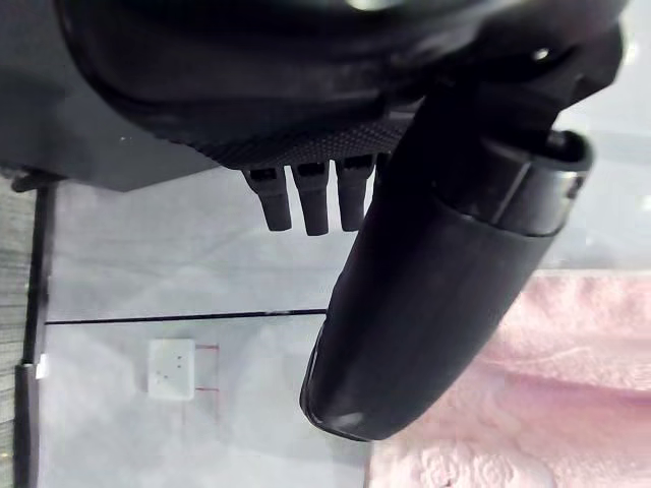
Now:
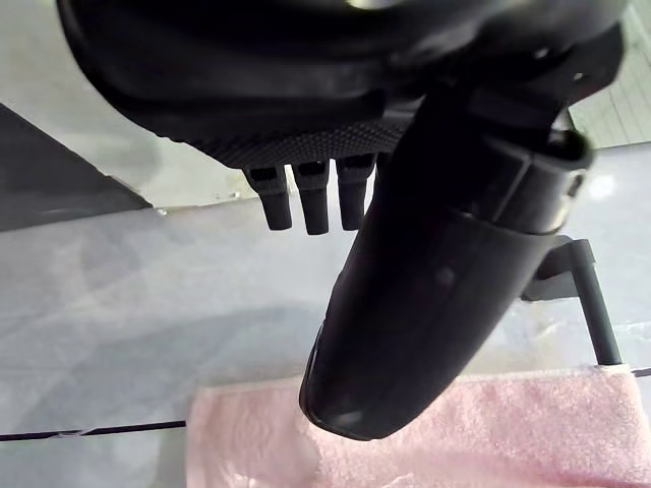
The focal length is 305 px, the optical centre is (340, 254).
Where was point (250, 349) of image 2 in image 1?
hidden
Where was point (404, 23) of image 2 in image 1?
on the gripper
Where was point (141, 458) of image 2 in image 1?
hidden
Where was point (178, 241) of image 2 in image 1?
hidden
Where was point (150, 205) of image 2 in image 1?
hidden
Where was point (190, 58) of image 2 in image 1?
on the gripper
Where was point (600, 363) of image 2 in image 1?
out of view
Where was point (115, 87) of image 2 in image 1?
on the gripper
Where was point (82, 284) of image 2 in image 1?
hidden
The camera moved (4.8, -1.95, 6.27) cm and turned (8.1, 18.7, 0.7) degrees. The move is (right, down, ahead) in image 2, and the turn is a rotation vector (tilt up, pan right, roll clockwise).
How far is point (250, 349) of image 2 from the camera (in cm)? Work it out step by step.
In image 1: hidden, so can't triangulate
Estimated depth ≈ 29.1 cm
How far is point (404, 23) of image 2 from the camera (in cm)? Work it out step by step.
In image 1: it moves with the camera, so can't triangulate
Estimated depth ≈ 4.2 cm
